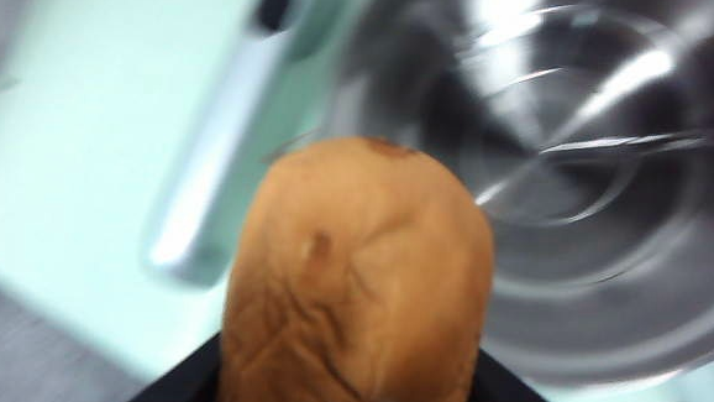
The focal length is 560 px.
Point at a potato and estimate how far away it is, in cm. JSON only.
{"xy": [361, 277], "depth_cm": 8.1}
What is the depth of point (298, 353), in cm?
8.2
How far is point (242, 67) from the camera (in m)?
0.207
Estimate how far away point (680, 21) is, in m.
0.206
